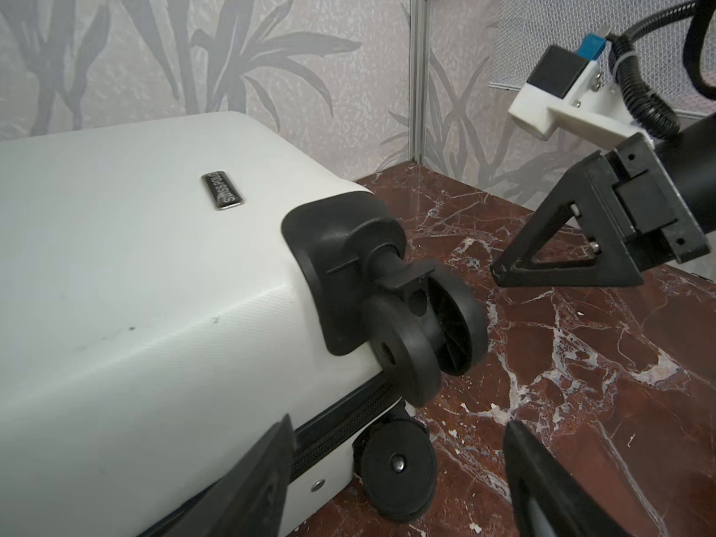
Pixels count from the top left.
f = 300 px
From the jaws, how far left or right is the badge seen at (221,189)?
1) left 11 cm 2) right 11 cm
1) left 11 cm
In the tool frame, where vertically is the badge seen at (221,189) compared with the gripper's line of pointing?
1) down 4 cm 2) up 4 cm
2) up 4 cm
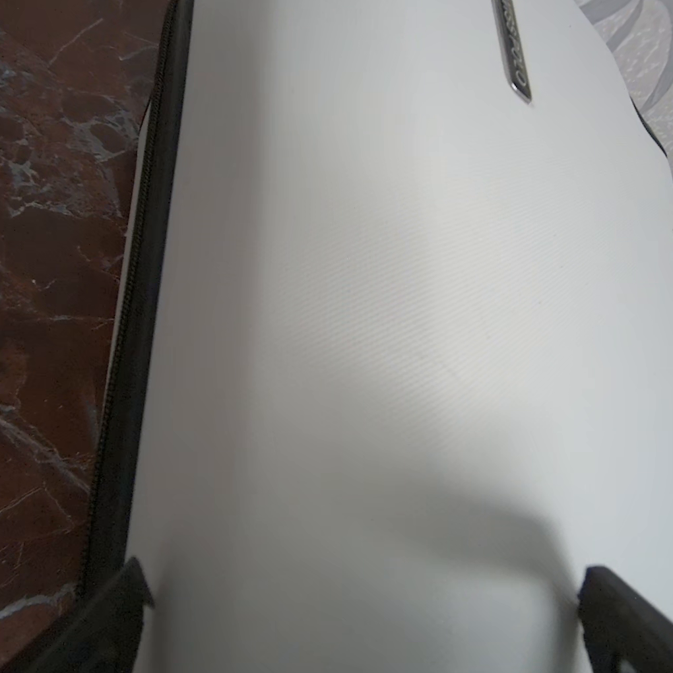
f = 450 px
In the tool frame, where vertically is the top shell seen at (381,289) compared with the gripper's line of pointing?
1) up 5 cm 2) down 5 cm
1) up 5 cm
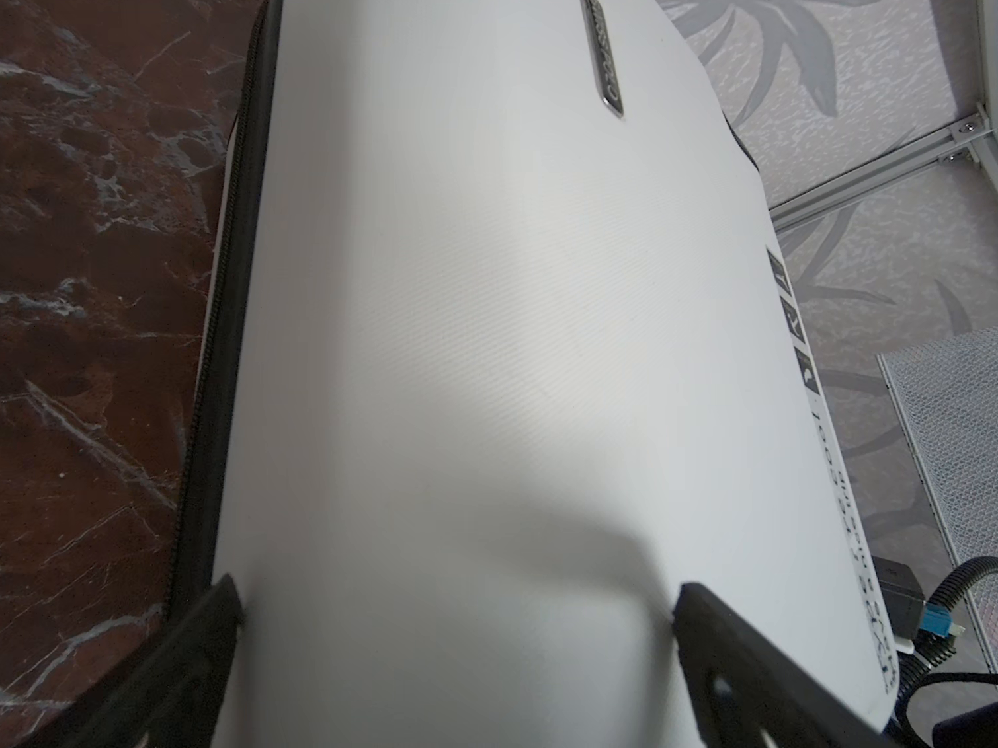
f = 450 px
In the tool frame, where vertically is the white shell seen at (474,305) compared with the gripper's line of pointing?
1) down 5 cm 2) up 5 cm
2) up 5 cm
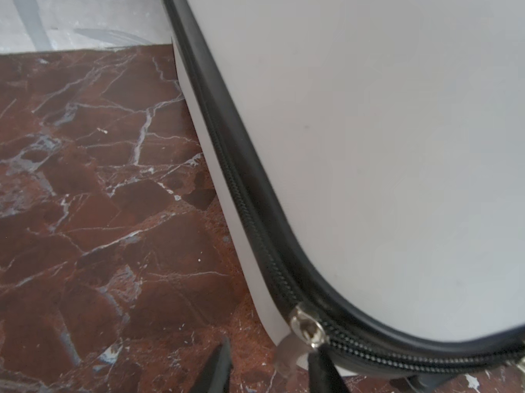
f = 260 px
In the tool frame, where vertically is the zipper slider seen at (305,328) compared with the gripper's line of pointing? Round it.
Up 2 cm.
